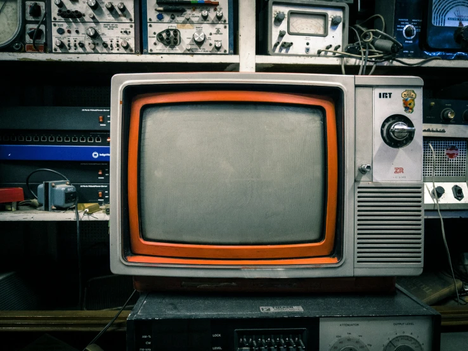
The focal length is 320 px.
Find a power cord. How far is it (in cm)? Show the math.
Pixel: (441, 220)
Opposite edges: (427, 143), (459, 304)
Size in the image = √((459 - 427)² + (304 - 143)²) = 164 px
Actual size ≈ 32.0 cm
Depth = focal length × actual size / size in the image = 320 × 32.0 / 164 = 62.4 cm
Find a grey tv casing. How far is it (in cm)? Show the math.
Pixel: (353, 179)
Opposite edges: (112, 158), (422, 186)
Size in the image = √((422 - 112)² + (186 - 158)²) = 311 px
Actual size ≈ 45.5 cm
Depth = focal length × actual size / size in the image = 320 × 45.5 / 311 = 46.8 cm
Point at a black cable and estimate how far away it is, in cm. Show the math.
Pixel: (78, 252)
Opposite edges: (76, 197), (81, 308)
Size in the image = √((81 - 76)² + (308 - 197)²) = 111 px
Actual size ≈ 23.3 cm
Depth = focal length × actual size / size in the image = 320 × 23.3 / 111 = 67.2 cm
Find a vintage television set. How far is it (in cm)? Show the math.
Pixel: (265, 176)
Opposite edges: (113, 174), (420, 176)
Size in the image = √((420 - 113)² + (176 - 174)²) = 307 px
Actual size ≈ 45.3 cm
Depth = focal length × actual size / size in the image = 320 × 45.3 / 307 = 47.2 cm
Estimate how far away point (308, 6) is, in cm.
62.4
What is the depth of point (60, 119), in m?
0.66
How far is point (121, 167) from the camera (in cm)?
46.3
